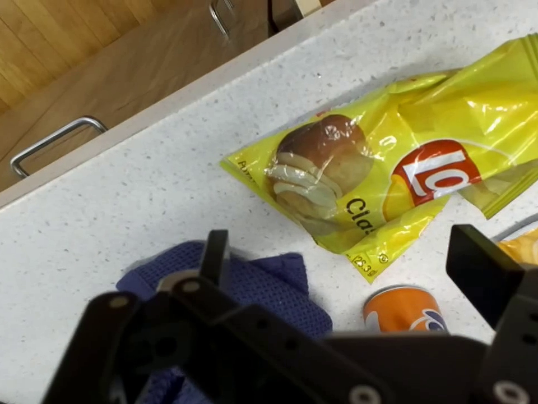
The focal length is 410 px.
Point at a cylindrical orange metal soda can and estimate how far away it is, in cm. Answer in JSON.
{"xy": [402, 309], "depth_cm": 29.2}
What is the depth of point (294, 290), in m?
0.286
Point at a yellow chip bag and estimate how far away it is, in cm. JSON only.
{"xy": [454, 131], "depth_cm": 18.3}
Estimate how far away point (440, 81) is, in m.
0.177
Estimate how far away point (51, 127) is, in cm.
56.9
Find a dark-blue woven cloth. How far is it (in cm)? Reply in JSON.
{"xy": [267, 284], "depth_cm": 27.5}
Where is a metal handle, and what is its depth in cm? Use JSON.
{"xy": [86, 119], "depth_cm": 35.6}
